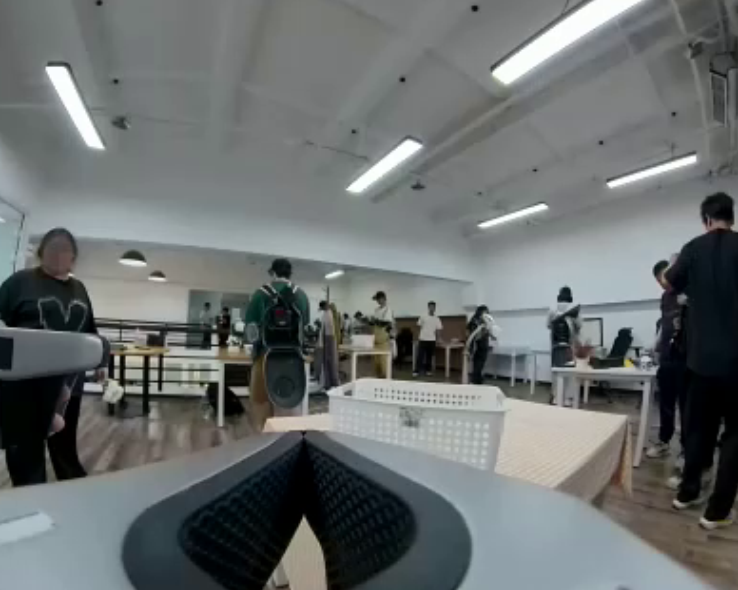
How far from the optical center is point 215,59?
2.029 metres

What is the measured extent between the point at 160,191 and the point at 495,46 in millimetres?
4259

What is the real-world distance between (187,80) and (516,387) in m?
6.486

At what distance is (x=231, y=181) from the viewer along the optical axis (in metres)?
3.677

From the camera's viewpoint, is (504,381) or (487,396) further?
(504,381)

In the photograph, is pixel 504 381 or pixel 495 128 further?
pixel 504 381

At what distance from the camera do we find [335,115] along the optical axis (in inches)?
121.51

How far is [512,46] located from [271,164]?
351.2cm

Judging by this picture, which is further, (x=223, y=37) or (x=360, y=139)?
(x=360, y=139)

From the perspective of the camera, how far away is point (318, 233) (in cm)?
434.6

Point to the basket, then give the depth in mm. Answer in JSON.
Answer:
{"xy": [421, 419], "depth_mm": 502}

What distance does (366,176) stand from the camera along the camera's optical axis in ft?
10.119

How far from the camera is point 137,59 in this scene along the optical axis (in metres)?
1.732

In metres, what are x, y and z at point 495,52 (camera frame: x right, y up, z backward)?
(1.294, 2.214, -2.173)

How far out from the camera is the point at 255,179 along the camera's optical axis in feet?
12.758

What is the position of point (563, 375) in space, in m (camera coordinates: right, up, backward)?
(1.701, -0.693, -2.317)

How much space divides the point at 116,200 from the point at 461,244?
6.209 meters

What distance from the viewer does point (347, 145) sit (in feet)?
12.149
